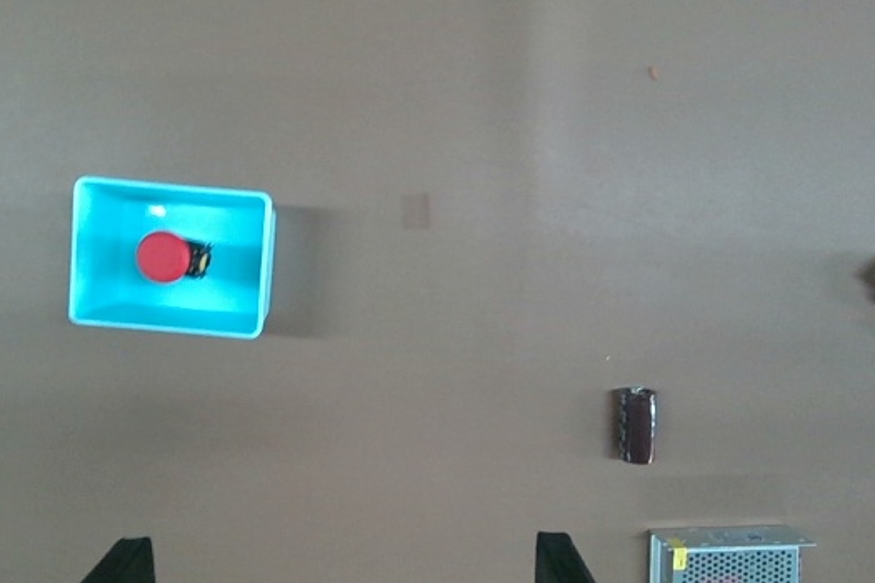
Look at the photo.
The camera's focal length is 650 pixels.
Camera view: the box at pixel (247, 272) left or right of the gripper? left
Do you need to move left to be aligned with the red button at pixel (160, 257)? yes
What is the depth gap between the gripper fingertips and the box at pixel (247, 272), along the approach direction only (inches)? 15.5 inches
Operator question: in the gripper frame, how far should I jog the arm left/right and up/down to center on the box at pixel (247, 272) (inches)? left by 4.4 inches and up by 2.3 inches
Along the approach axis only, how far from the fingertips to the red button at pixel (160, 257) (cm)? 31.0 centimetres
